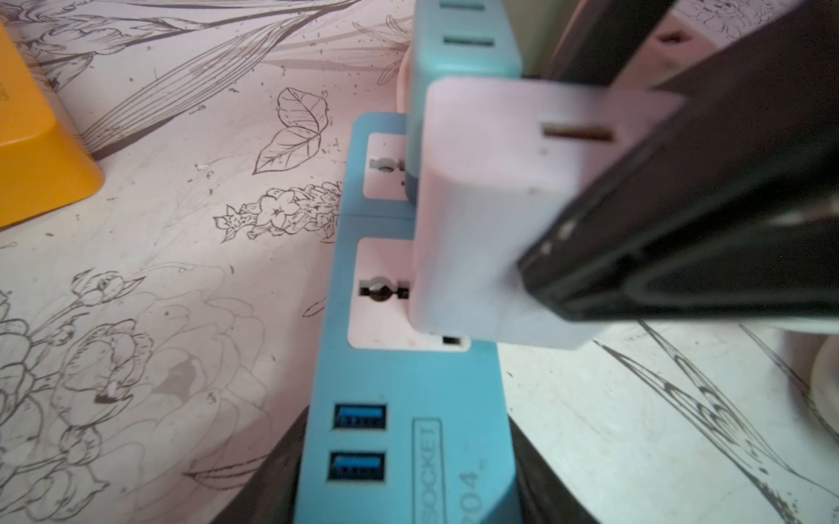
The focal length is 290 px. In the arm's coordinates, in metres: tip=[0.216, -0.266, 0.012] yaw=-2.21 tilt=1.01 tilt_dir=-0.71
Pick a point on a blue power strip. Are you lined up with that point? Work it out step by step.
Blue power strip: pixel (409, 386)
Spot straight below the gripper: (406, 422)
Error right in the image ≈ -0.003 m
Error up in the image ≈ 0.005 m
Image right, in the arm's axes = (cos(yaw), sin(yaw)) = (cos(-2.21), sin(-2.21)) = (-0.597, -0.803)
Image up, in the arm's axes = (-sin(yaw), cos(yaw)) = (0.803, -0.597)
Move = error right × image right + error up × image up = -0.003 × (-0.597, -0.803) + 0.005 × (0.803, -0.597) = (0.006, -0.001) m
New position = tip + move = (0.216, -0.266) + (0.006, -0.001) = (0.222, -0.267) m
Distance to move = √(0.006² + (-0.001)²) = 0.006 m
Lined up (within 0.02 m)? 0.006 < 0.02, so yes
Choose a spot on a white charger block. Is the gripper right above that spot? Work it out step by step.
White charger block: pixel (477, 204)
Spot straight below the gripper: (406, 422)
Error right in the image ≈ 0.004 m
Error up in the image ≈ 0.025 m
Image right, in the arm's axes = (cos(yaw), sin(yaw)) = (cos(-2.21), sin(-2.21)) = (-0.597, -0.803)
Image up, in the arm's axes = (-sin(yaw), cos(yaw)) = (0.803, -0.597)
Move = error right × image right + error up × image up = 0.004 × (-0.597, -0.803) + 0.025 × (0.803, -0.597) = (0.018, -0.018) m
New position = tip + move = (0.216, -0.266) + (0.018, -0.018) = (0.234, -0.284) m
Distance to move = √(0.018² + (-0.018)²) = 0.025 m
Lined up (within 0.02 m)? 0.025 ≥ 0.02, so no
